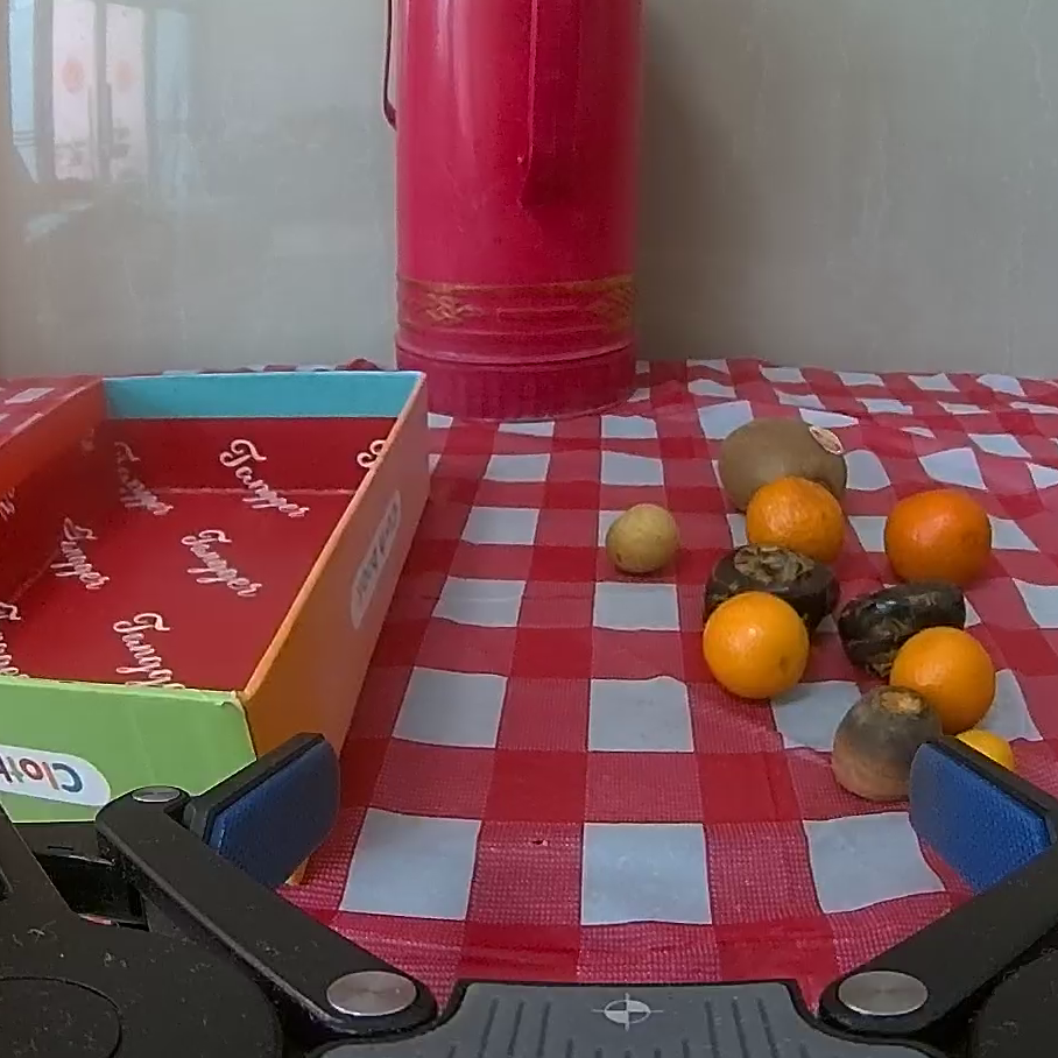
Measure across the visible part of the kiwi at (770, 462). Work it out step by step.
Real size: about 5.3 cm
Edges: (718, 468), (842, 454)
Size in pixels = sqrt((842 - 718)^2 + (468 - 454)^2) = 125 px
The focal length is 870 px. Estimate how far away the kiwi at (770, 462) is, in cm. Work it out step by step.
Distance = focal length * real size / size in pixels = 870 * 5.3 / 125 = 36.9 cm
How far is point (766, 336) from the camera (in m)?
0.615
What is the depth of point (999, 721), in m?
0.246
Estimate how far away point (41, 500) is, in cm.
30.1
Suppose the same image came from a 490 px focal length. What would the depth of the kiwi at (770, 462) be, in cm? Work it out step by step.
Distance = focal length * real size / size in pixels = 490 * 5.3 / 125 = 20.8 cm
